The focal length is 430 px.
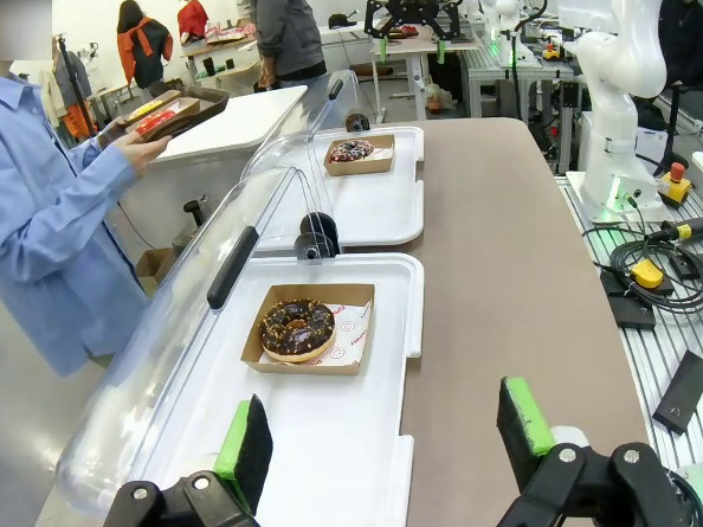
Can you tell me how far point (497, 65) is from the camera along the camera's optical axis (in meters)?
2.155

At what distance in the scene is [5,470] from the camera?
1.325 meters

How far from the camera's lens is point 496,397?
1.391 feet

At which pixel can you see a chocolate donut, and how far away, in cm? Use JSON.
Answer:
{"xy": [298, 326], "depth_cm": 51.3}

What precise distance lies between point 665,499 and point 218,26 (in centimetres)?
476.2

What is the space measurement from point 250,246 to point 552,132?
2.660 meters

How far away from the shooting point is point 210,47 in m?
3.513

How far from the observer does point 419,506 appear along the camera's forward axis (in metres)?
0.346

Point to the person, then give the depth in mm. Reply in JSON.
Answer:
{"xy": [37, 209], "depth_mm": 516}

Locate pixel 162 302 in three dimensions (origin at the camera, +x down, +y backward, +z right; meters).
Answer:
(0.036, -0.374, -0.176)

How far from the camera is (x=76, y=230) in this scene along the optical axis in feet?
1.683

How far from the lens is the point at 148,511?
0.265 ft

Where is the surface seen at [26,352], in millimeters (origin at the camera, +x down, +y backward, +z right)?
(504, -1942, -1875)

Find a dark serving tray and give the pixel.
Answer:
(211, 102)

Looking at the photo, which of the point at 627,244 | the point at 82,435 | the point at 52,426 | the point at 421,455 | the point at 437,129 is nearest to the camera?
the point at 82,435

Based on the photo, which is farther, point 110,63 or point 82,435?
point 110,63

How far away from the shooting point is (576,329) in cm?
47.4

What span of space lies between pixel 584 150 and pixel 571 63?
548mm

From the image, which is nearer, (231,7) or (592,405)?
(592,405)

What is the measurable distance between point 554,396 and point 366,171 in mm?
574
